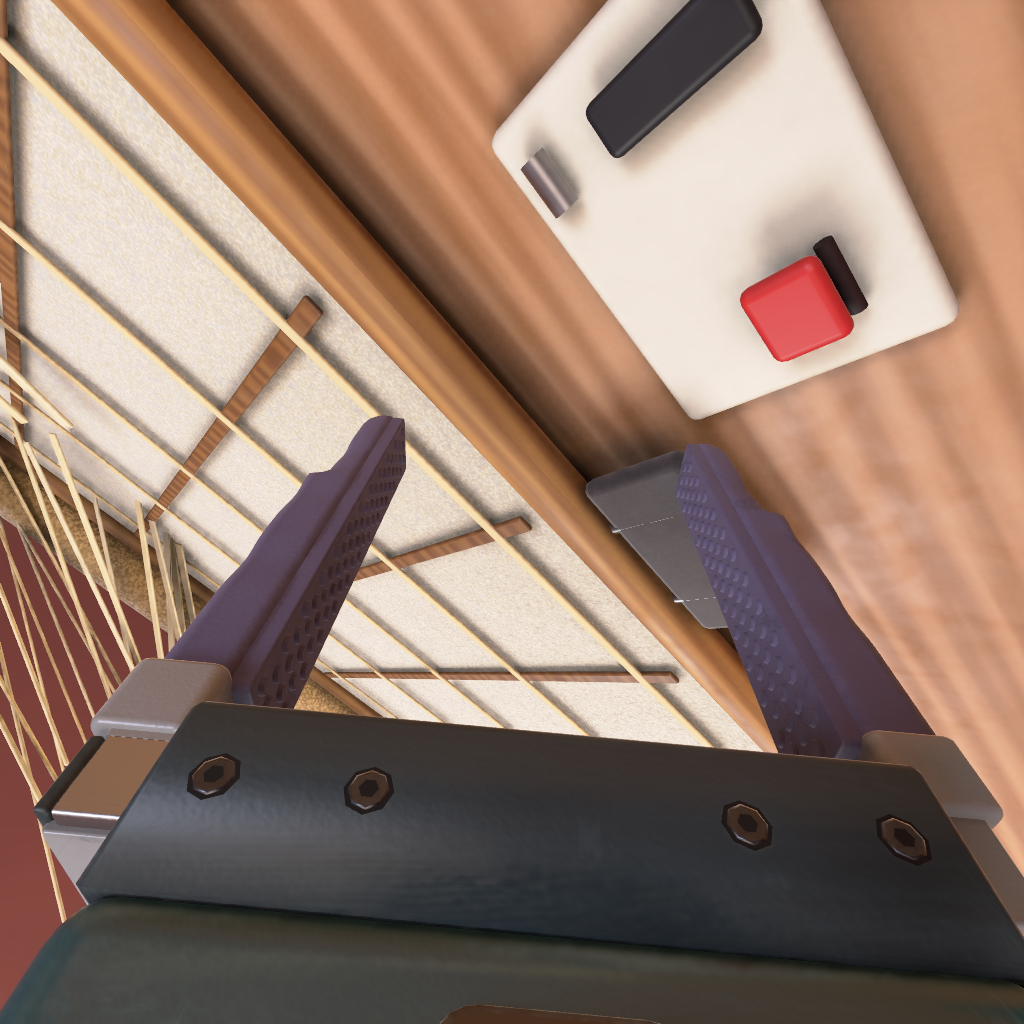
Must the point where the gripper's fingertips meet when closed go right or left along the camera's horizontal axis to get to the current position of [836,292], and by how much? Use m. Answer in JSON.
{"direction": "right", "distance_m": 0.091}

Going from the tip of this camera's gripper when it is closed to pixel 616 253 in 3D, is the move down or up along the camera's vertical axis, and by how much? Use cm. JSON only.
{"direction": "up", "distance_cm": 8.0}

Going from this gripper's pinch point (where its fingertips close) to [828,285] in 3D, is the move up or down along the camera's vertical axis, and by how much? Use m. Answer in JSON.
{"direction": "up", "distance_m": 0.053}

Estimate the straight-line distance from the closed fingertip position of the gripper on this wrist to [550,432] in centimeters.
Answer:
14.5

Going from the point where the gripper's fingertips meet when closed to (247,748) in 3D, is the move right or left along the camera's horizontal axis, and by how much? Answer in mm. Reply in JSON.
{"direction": "left", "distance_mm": 36}

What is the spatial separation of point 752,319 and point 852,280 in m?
0.030

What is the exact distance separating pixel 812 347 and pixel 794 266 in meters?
0.028

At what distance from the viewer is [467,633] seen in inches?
19.70

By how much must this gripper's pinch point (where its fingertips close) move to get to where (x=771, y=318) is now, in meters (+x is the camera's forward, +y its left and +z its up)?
(0.018, -0.076, 0.047)

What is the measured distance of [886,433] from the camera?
0.744 ft

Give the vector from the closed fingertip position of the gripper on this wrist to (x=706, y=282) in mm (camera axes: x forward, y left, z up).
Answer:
(37, -61, 66)

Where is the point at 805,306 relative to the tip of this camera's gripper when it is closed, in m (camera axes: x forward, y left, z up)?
(0.011, -0.083, 0.048)

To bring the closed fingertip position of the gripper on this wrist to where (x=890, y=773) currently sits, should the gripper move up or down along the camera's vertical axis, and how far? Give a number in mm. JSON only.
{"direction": "down", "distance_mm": 45}

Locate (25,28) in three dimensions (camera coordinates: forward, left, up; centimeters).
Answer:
(24.2, 20.8, 20.7)

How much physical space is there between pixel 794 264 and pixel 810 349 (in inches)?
1.14

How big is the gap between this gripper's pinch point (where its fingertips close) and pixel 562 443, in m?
0.147

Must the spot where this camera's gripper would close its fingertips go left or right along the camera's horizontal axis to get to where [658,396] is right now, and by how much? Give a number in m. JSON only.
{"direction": "right", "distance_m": 0.059}

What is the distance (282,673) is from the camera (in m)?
0.087

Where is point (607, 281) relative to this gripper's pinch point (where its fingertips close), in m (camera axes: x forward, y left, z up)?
(0.053, -0.028, 0.073)

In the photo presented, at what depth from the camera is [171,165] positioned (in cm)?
26.3
